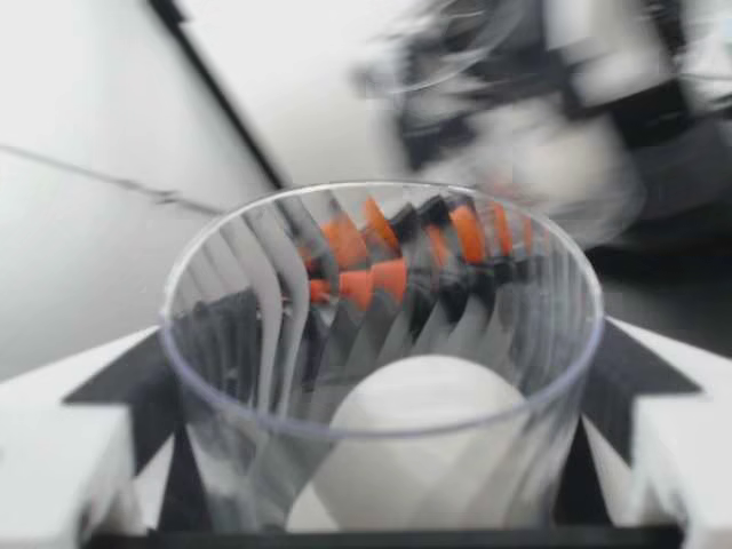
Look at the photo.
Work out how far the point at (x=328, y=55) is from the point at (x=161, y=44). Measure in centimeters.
Around 18 centimeters.

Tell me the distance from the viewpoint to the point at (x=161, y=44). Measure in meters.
About 0.78 meters.

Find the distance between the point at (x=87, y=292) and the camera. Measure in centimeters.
Roughly 58 centimeters from the viewpoint.

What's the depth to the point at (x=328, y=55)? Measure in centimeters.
Around 83 centimeters.

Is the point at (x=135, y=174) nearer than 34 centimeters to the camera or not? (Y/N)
N

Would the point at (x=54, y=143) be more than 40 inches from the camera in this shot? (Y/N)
N

